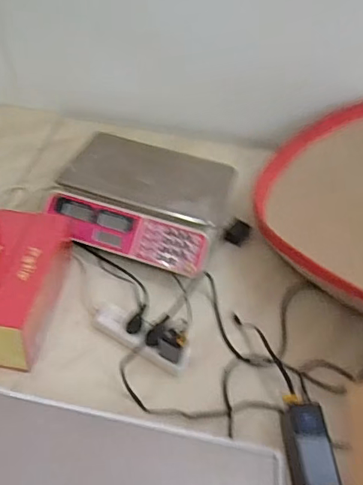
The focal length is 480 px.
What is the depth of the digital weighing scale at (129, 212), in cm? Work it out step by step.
Edges: (56, 177), (223, 229)
Real size ~ 38.3 cm
Size in pixels = sqrt((223 - 56)**2 + (229 - 177)**2) = 175 px
Distance from the camera = focal length * real size / size in pixels = 480 * 38.3 / 175 = 105.1 cm
